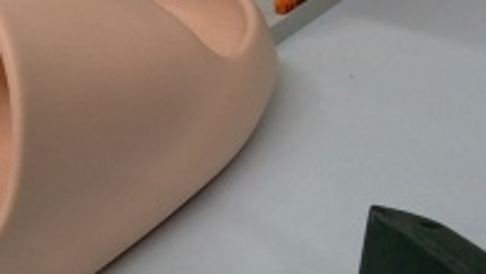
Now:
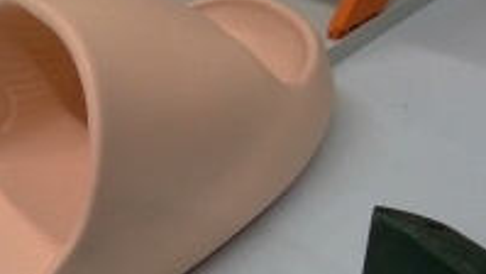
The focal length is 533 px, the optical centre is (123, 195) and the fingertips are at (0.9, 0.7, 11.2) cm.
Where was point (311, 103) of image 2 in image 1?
[251, 76]
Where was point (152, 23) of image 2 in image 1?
[81, 0]
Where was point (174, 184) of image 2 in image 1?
[106, 161]
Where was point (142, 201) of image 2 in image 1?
[72, 179]
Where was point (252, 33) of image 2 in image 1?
[193, 9]
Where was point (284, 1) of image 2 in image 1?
out of view
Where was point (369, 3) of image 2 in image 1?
out of view
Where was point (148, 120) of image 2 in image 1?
[74, 97]
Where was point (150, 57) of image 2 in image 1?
[76, 34]
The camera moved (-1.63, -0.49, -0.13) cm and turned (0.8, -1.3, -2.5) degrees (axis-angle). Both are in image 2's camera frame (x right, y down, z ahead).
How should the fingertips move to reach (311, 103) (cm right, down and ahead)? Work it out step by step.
In image 1: (251, 76)
Lens distortion: small
Corrected for the turn = (251, 76) rotated by (-0.8, 1.3, 2.5) degrees = (268, 89)
Parallax in x = 268 - 311 = -43 px
Pixels from centre = 268 - 123 = 145 px
Depth = (focal length × move right - pixels from centre × move ahead) / parallax = (533 × (-1.63) - 145 × (-0.13)) / (-43) = (-868.79 - (-18.85)) / (-43) = -849.94 / (-43) = 19.8 cm
Right of the camera = (x - centre x) × depth / focal length = (311 - 123) × 19.8 / 533 = 7.0 cm
Down from the camera = (y - centre y) × depth / focal length = (103 - 195) × 19.8 / 533 = -3.4 cm
Offset = (right, down, depth) - fingertips = (7.0, -3.4, 19.8) - (0.9, 0.7, 11.2) = (6.1, -4.1, 8.6) cm
Between the fingers? no
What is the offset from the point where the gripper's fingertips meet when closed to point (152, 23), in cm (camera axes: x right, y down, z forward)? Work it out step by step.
In image 1: (81, 0)
Lens distortion: small
Corrected for the turn = (81, 0) rotated by (-0.8, 1.3, 2.5) degrees = (102, 7)
Parallax in x = 102 - 152 = -50 px
Pixels from centre = 102 - 123 = -21 px
Depth = (focal length × move right - pixels from centre × move ahead) / parallax = (533 × (-1.63) - (-21) × (-0.13)) / (-50) = (-868.79 - 2.73) / (-50) = -871.52 / (-50) = 17.4 cm
Right of the camera = (x - centre x) × depth / focal length = (152 - 123) × 17.4 / 533 = 0.9 cm
Down from the camera = (y - centre y) × depth / focal length = (23 - 195) × 17.4 / 533 = -5.6 cm
Offset = (right, down, depth) - fingertips = (0.9, -5.6, 17.4) - (0.9, 0.7, 11.2) = (0.0, -6.3, 6.2) cm
Between the fingers? no
